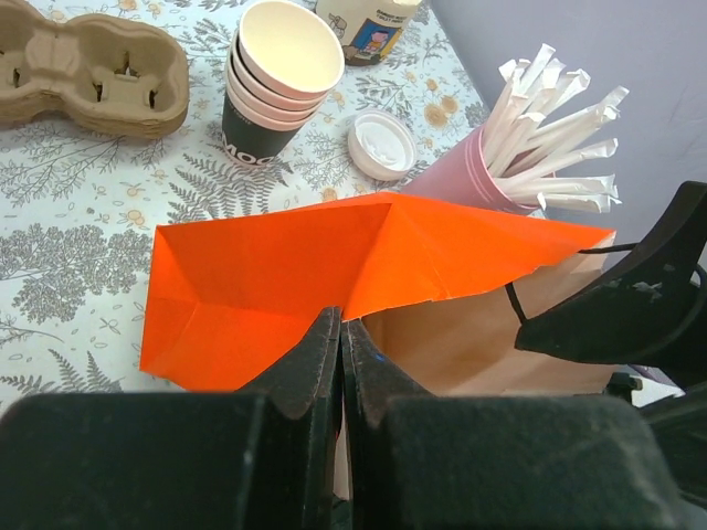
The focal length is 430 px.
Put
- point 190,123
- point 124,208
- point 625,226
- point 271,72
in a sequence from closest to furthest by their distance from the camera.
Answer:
point 271,72, point 124,208, point 190,123, point 625,226

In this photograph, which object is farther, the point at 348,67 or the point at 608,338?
the point at 348,67

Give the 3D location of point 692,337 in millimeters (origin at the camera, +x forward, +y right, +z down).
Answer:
(215, 175, 34)

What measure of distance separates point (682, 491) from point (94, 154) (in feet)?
1.57

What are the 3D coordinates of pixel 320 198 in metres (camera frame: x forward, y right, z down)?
(0.506, -0.028, -0.083)

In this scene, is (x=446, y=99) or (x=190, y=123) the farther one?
(x=446, y=99)

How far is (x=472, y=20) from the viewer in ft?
2.27

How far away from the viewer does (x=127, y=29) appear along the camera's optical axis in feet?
1.28

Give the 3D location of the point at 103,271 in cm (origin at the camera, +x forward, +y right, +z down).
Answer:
(38.6, -21.7, 0.2)

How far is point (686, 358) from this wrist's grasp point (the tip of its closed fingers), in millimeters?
188

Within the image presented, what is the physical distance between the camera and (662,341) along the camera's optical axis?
226mm

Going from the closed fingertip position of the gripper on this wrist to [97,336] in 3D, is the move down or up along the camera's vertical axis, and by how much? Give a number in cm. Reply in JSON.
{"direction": "down", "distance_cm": 4.0}

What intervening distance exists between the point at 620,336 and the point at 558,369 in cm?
3.8

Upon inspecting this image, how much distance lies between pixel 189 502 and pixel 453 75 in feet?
2.42

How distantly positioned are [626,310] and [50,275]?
1.397 feet

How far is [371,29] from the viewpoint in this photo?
0.52 metres

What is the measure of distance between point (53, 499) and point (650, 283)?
0.26 m

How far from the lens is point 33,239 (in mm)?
370

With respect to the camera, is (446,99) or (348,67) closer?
(348,67)

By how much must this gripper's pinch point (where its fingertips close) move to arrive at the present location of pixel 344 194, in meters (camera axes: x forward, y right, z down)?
(0.372, 0.001, -0.107)

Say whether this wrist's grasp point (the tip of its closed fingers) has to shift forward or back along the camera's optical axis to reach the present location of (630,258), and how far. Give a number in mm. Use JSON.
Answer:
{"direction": "forward", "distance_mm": 74}

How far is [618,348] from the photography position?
9.09 inches

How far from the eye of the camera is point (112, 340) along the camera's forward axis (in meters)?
0.37

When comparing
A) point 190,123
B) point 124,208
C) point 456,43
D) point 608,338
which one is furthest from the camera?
point 456,43

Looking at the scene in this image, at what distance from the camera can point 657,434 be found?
143mm

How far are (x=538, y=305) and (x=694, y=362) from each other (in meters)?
0.08

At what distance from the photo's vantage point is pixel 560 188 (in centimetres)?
40.7
